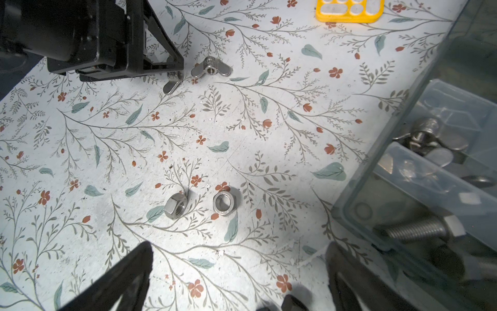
The end effector points straight at the yellow calculator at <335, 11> after shifting 140 millimeters to the right and 142 millimeters up.
Relative to my fingers, the silver nut at <176, 202> is on my left.
The bolt at <442, 226> is located 173 millimeters from the end effector's fingertips.
Along the tool axis, the yellow calculator sits beyond the tool tip by 240 millimeters.
The gripper's remaining advance to be level with the silver nut at <176, 202> is 81 millimeters.
